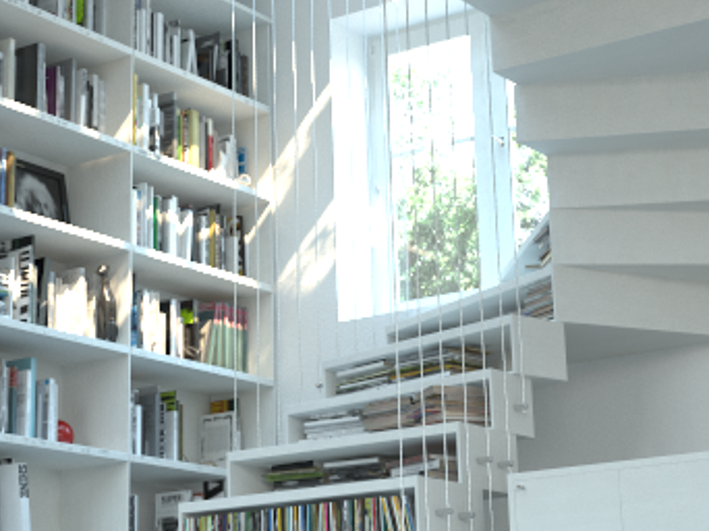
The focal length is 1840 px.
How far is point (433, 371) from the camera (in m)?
5.858
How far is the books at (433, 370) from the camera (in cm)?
587.4
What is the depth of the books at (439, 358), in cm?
588.7
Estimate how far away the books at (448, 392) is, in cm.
554.6
